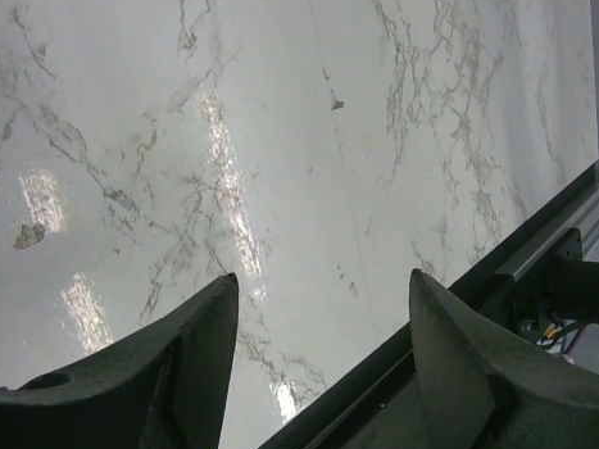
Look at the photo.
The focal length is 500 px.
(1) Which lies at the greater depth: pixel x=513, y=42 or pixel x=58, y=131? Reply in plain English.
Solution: Measured from the camera, the farther of pixel x=513, y=42 and pixel x=58, y=131 is pixel x=513, y=42.
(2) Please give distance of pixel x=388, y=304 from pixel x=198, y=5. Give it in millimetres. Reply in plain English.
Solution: The distance separating pixel x=388, y=304 and pixel x=198, y=5 is roughly 210mm.
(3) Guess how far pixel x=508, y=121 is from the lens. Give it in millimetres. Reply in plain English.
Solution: Looking through the camera, pixel x=508, y=121 is about 448mm away.
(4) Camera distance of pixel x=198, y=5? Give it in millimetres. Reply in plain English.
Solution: Measured from the camera, pixel x=198, y=5 is 222mm away.
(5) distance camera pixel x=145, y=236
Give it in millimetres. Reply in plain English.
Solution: Measured from the camera, pixel x=145, y=236 is 210mm away.
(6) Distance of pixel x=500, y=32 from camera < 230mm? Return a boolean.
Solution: False
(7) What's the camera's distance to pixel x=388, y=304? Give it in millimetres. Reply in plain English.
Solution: The camera is separated from pixel x=388, y=304 by 329mm.
